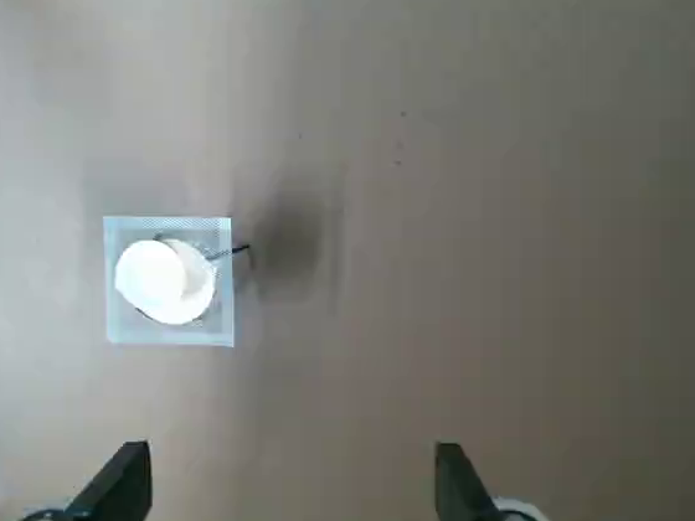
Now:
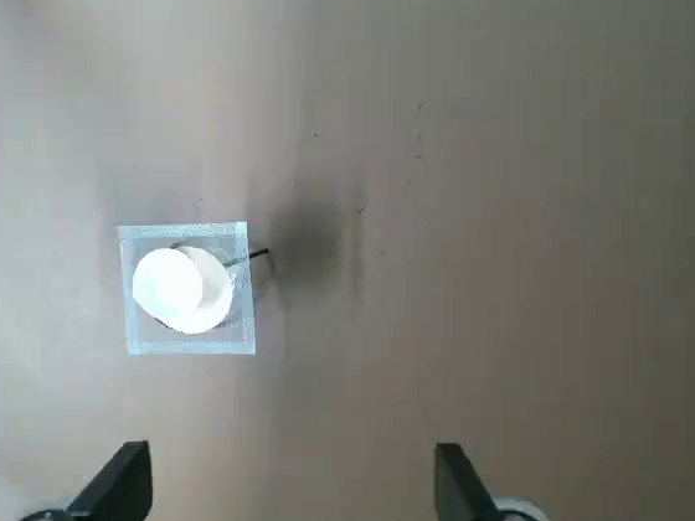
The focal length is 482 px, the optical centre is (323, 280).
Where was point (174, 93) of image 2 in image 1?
[161, 87]
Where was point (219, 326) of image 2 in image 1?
[199, 318]
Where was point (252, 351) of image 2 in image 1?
[231, 343]
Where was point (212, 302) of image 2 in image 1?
[194, 294]
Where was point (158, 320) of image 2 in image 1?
[139, 310]
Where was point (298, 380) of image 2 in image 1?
[276, 373]
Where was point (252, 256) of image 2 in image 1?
[234, 251]
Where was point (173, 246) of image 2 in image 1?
[155, 238]
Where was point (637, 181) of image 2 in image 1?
[604, 191]
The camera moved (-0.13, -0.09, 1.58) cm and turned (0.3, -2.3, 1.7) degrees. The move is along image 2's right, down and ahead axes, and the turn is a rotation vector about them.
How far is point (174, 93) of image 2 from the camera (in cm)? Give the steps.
In image 1: (161, 87)
Lens distortion: small
Without the rotation = (161, 87) rotated by (-0.3, 2.3, -1.7) degrees = (177, 97)
Shift in y = 97 - 93 = 4 px, too small to triangulate
Depth ≈ 56.0 cm
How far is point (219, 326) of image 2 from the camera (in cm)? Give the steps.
In image 1: (199, 318)
Lens distortion: small
Without the rotation = (199, 318) rotated by (-0.3, 2.3, -1.7) degrees = (221, 324)
Shift in x = 221 - 219 = 2 px, too small to triangulate
Depth ≈ 46.3 cm
